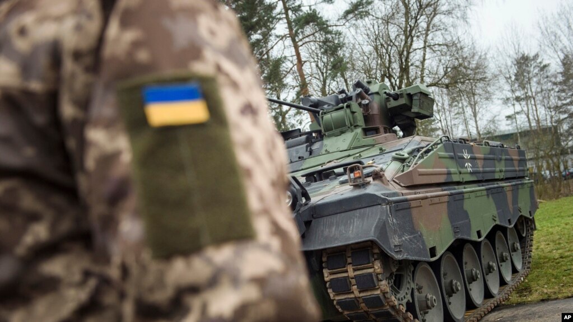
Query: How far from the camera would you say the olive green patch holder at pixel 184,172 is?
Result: Estimated at 72.2 cm.
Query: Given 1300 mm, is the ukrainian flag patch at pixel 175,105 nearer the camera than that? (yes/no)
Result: Yes.
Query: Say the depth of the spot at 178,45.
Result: 73.0 cm.
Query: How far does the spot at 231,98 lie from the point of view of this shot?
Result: The depth is 73.9 cm.
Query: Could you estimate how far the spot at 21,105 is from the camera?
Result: Somewhere near 74.9 cm.
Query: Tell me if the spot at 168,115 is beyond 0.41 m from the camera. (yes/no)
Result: Yes.
